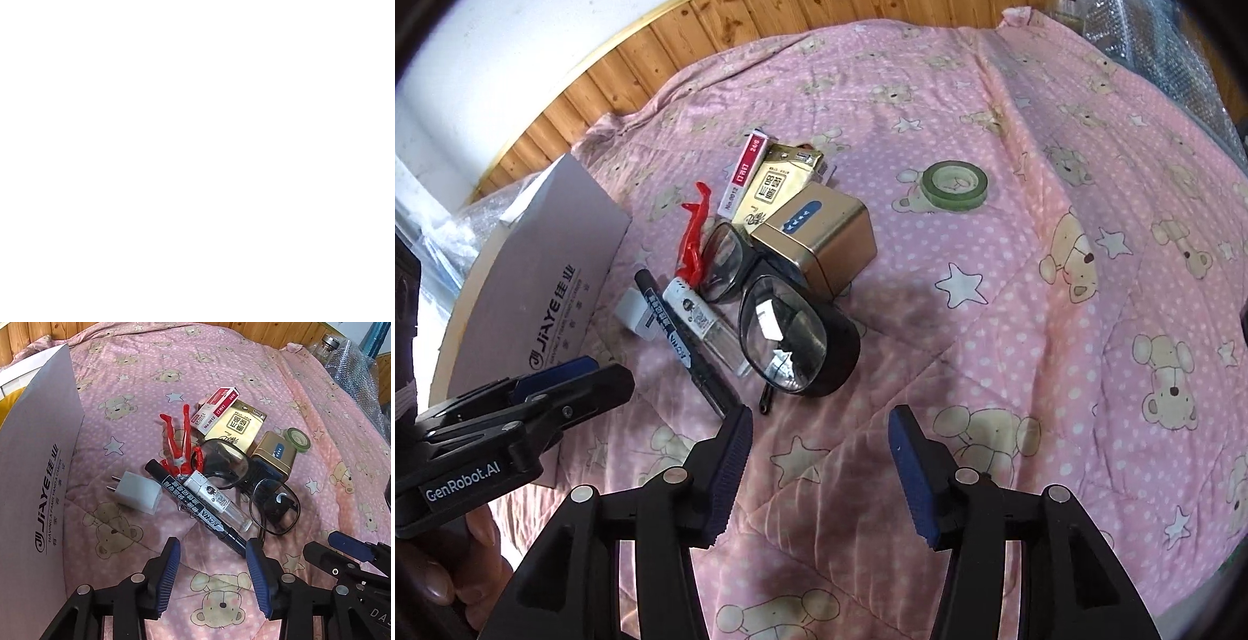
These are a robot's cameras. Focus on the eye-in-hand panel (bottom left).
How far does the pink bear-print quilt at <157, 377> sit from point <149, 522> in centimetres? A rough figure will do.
approximately 27 cm
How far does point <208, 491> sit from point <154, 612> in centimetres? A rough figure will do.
approximately 13 cm
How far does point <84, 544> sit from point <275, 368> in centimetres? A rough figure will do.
approximately 59 cm
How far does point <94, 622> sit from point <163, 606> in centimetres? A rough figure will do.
approximately 3 cm
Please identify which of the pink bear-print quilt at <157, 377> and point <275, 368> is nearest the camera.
the pink bear-print quilt at <157, 377>
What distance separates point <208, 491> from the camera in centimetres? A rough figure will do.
approximately 18 cm
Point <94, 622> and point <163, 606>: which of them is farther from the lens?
point <163, 606>
